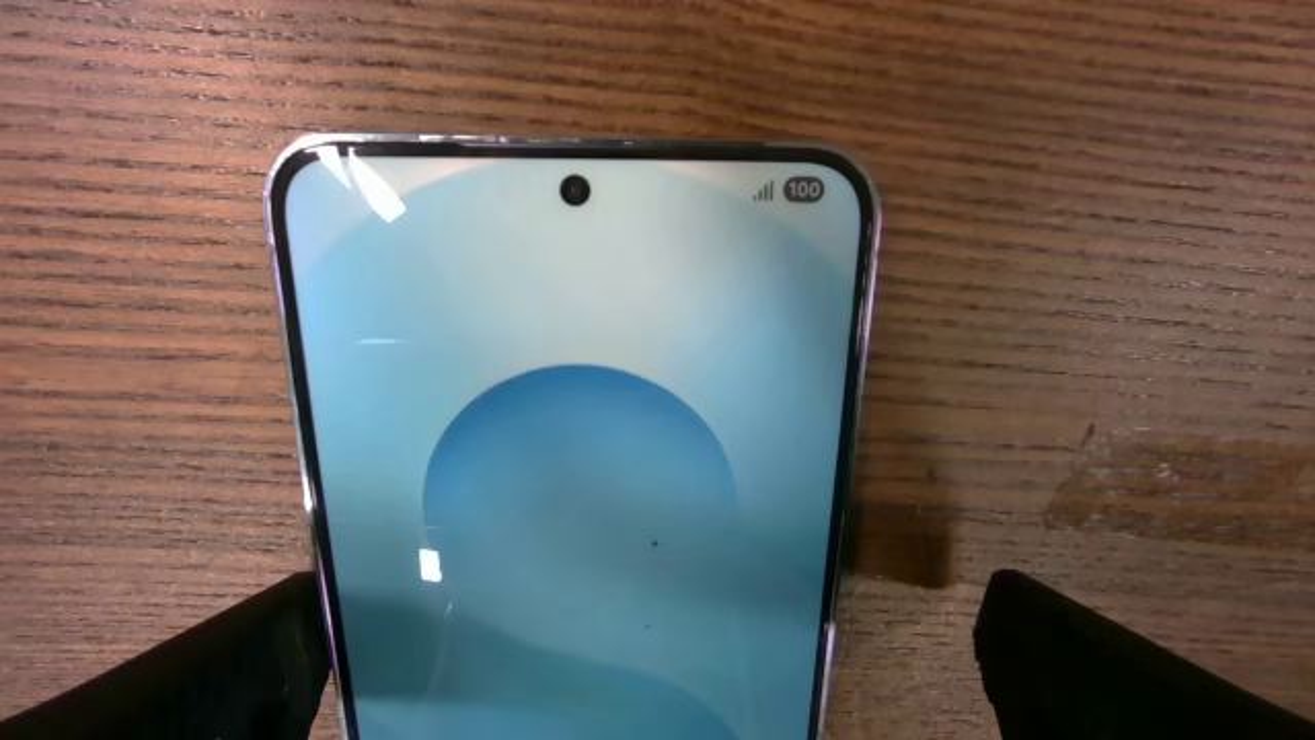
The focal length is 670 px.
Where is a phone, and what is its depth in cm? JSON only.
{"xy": [578, 307], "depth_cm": 8.3}
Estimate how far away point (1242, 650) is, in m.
0.11
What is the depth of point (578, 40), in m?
0.08
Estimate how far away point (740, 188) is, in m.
0.08
